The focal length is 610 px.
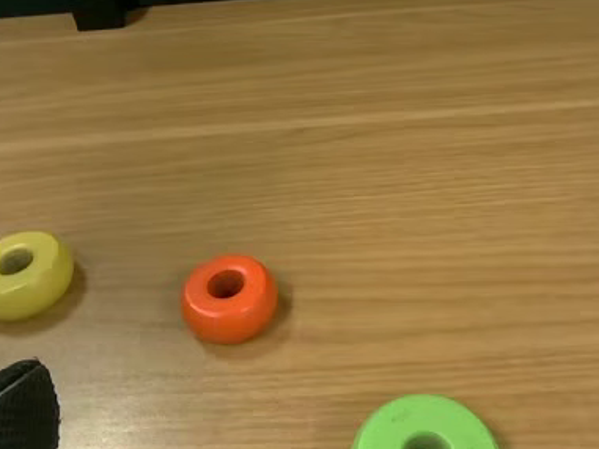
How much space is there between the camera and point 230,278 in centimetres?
29.3

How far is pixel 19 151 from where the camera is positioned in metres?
0.429

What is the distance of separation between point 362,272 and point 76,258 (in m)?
0.155

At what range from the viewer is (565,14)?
496 mm

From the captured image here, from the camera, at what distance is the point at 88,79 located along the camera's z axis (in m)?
0.499

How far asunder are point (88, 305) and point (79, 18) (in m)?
0.360

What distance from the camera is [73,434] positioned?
26.2 centimetres

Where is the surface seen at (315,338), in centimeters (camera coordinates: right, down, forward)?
(0.8, 5.1, 28.1)

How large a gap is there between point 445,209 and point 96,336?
18.9cm

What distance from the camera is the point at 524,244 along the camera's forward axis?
30.7cm

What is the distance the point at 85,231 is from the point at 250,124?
5.12 inches

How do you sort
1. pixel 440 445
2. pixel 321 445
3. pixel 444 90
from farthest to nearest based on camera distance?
pixel 444 90
pixel 321 445
pixel 440 445

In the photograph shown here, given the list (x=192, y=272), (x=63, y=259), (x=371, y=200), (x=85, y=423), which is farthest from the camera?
(x=371, y=200)

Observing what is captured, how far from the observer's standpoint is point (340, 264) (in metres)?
0.313

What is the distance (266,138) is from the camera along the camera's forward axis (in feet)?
1.331

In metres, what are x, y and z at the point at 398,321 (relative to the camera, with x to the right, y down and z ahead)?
(0.046, 0.044, 0.282)

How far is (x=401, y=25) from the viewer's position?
1.682 ft

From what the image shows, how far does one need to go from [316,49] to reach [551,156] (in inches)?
8.71

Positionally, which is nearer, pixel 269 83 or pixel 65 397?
pixel 65 397

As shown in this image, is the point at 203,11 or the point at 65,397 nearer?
the point at 65,397

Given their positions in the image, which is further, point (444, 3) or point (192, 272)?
point (444, 3)

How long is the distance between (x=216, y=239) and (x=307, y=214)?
0.052 meters

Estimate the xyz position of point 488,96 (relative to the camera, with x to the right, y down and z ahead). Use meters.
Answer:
(0.132, -0.090, 0.414)
